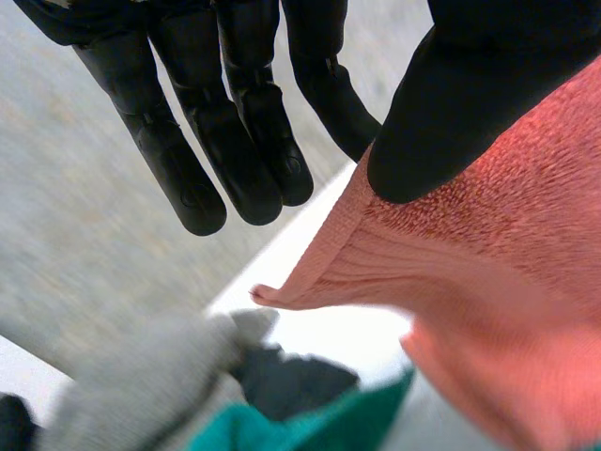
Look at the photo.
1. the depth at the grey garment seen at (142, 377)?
roughly 303 millimetres
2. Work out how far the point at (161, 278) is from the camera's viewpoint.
roughly 658 millimetres
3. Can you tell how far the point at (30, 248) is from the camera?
roughly 575 millimetres
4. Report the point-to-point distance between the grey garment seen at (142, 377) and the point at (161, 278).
roughly 375 millimetres
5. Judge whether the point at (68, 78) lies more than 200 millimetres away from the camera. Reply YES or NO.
YES
